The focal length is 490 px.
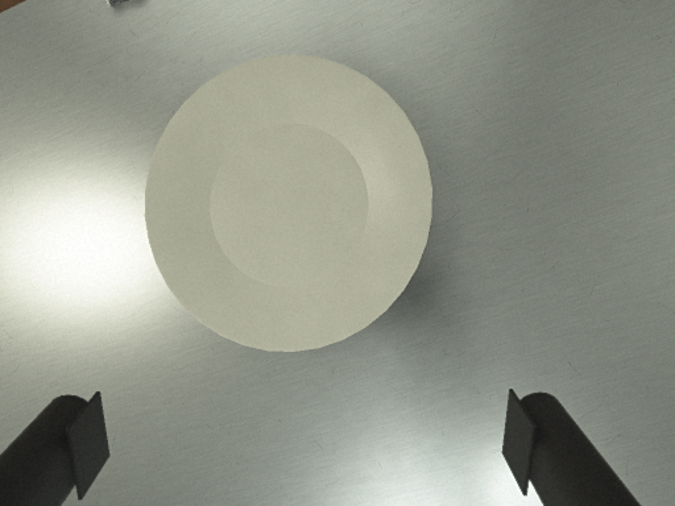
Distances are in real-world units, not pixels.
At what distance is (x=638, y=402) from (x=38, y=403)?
1.653 ft

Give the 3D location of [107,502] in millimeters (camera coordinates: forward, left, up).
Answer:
(433, 205, -222)

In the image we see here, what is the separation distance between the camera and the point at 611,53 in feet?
1.20

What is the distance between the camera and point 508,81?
37.7 cm

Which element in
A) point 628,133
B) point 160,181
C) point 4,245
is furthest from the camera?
point 4,245

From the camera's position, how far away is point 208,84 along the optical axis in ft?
1.30

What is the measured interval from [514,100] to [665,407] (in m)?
0.25

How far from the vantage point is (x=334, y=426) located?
0.40 metres

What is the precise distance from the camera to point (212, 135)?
407mm

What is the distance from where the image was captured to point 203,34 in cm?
42.0

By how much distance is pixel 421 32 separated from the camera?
389 mm

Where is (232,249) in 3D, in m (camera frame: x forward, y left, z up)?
(0.410, 0.088, 0.003)

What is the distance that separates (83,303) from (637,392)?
1.510 feet

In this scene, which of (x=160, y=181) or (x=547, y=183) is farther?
(x=160, y=181)

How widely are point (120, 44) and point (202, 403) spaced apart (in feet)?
1.06

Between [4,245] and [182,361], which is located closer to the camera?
[182,361]

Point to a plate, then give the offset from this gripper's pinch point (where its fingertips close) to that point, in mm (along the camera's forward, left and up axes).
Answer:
(288,203), offset (272, 33, 86)

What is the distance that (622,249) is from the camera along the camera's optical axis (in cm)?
36.3
